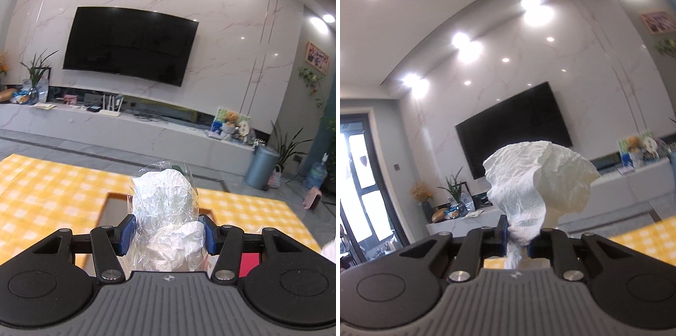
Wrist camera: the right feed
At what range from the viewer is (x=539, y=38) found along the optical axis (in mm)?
1801

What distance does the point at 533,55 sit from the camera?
1868 mm

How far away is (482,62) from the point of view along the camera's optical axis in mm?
2126

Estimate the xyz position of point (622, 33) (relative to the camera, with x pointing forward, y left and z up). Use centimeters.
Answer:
(142.5, -118.3, 145.5)

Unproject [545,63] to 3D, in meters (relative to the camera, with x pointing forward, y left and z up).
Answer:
(1.839, -0.389, 1.126)

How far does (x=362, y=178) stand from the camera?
243.1 centimetres

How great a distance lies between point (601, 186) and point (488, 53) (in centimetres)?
195.3

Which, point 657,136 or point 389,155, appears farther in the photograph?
point 389,155

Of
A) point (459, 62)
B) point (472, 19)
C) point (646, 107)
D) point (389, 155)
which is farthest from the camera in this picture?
point (389, 155)

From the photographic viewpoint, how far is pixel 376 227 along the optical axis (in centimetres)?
253.6

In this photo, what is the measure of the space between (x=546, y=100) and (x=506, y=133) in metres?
0.539

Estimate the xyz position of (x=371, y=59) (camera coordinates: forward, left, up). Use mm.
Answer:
(1726, 1777, 1413)

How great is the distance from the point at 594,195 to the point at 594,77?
46.48 inches

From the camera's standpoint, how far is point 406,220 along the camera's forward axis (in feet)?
8.593

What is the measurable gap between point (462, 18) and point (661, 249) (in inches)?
105.76

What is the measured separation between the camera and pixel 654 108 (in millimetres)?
1476

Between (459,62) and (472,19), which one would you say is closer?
(472,19)

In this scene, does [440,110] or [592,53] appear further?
[440,110]

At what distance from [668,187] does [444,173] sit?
2.712 meters

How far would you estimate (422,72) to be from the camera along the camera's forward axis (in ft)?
8.103

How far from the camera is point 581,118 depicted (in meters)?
1.812

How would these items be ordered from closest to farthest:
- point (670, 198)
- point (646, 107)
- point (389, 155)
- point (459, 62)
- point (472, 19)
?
1. point (670, 198)
2. point (646, 107)
3. point (472, 19)
4. point (459, 62)
5. point (389, 155)

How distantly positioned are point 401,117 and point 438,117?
0.972 m
